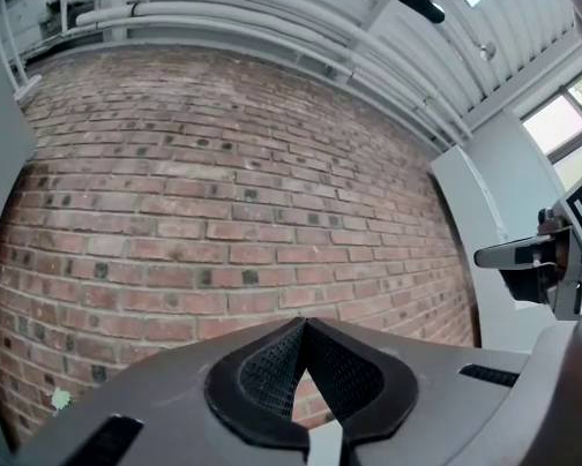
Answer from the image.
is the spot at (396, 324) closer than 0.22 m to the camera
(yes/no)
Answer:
No.
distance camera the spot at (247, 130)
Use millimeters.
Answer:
577 mm.
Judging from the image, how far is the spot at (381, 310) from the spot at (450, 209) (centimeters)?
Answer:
100.3 cm.
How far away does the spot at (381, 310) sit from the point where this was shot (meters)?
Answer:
0.514 m.
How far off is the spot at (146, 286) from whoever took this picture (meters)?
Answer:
0.317 m.
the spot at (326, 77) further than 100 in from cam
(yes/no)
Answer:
No.
